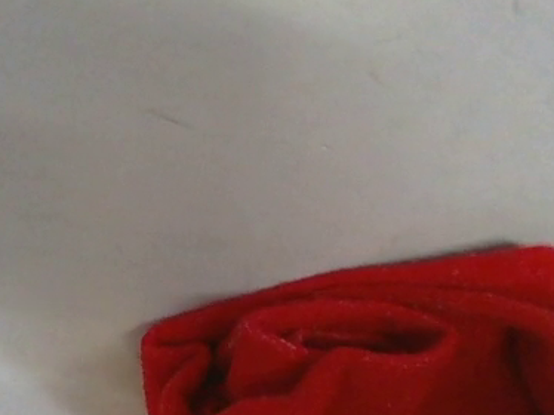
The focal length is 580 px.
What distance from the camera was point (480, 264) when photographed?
0.081m

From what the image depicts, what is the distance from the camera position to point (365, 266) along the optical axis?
0.079 metres

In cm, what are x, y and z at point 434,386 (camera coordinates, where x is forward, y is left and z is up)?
(8.6, -2.4, -2.7)

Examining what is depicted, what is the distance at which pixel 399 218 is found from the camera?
7.9 centimetres

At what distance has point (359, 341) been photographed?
3.11 inches

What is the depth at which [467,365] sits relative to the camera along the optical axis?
3.45 inches

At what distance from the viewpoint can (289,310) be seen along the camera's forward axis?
0.244 ft

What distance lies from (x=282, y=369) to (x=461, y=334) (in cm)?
2.8

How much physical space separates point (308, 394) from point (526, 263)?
3.6cm

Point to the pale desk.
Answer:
(225,55)

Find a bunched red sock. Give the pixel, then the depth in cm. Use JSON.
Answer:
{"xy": [448, 366], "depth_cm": 8.6}

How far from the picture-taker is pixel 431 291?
8.0cm

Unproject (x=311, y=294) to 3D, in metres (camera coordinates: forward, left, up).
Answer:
(0.077, -0.005, -0.012)

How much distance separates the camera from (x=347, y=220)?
78 millimetres

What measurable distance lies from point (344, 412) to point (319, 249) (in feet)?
0.078
